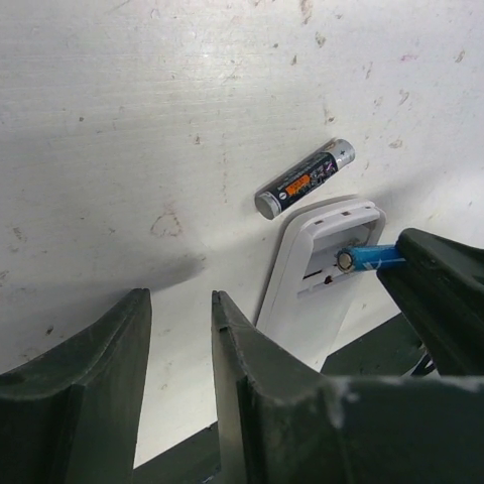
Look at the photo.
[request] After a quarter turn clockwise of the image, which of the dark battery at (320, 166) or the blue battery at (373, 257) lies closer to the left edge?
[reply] the blue battery
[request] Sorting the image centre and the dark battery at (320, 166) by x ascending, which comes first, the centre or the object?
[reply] the centre
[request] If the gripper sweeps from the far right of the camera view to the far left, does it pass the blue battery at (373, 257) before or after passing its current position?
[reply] before
